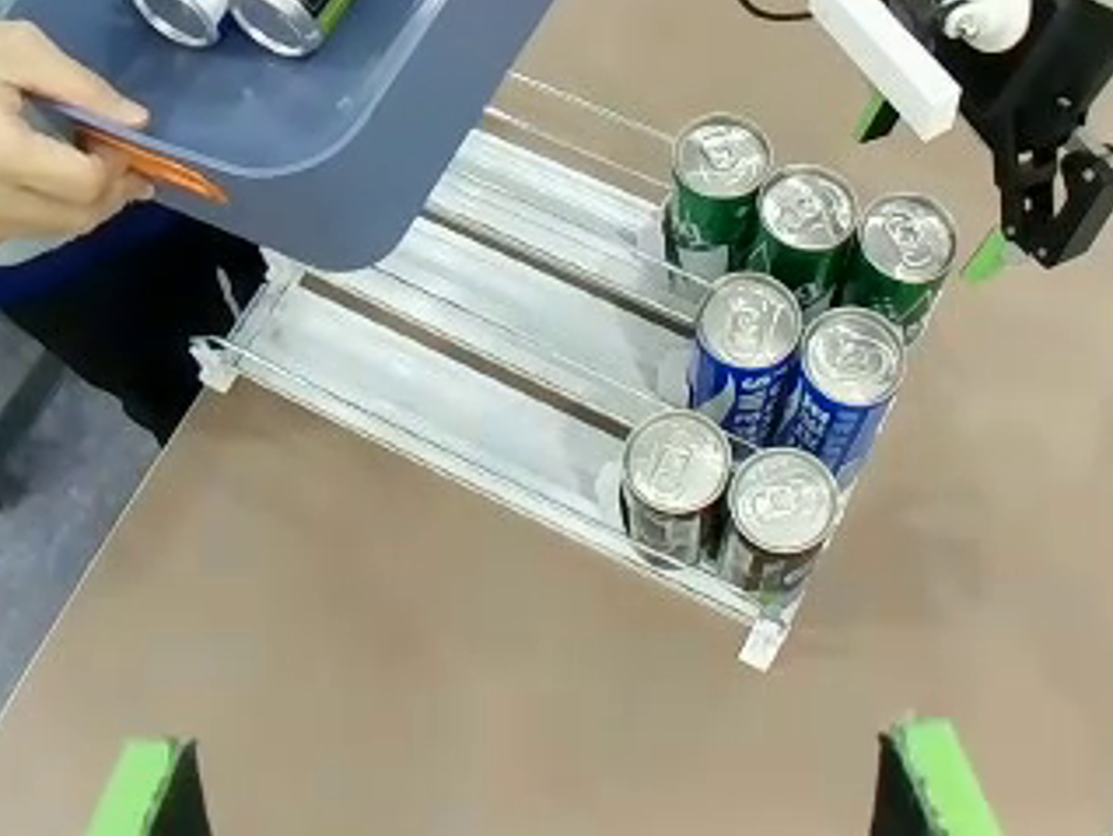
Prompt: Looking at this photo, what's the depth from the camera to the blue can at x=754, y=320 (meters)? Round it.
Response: 0.60 meters.

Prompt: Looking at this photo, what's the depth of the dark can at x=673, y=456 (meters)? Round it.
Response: 0.59 meters.

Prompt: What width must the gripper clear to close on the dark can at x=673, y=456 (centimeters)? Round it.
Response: 5 centimeters.

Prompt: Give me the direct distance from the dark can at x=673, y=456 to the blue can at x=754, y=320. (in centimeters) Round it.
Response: 8 centimeters.

